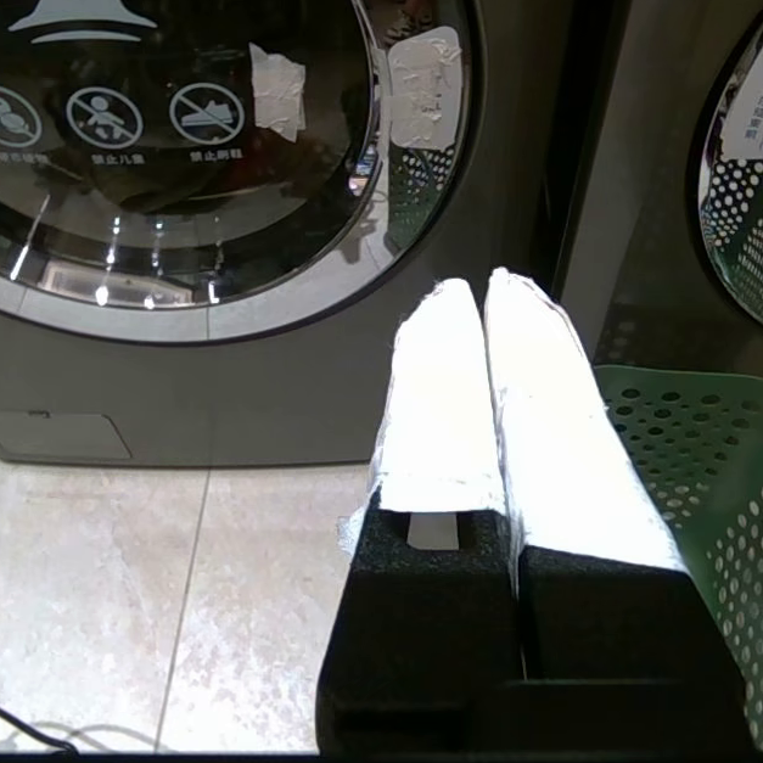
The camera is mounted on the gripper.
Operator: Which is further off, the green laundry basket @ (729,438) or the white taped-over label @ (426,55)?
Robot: the green laundry basket
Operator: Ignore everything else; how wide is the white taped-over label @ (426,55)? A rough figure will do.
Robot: 5 centimetres
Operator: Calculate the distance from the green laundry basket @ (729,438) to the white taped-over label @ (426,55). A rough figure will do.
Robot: 51 centimetres
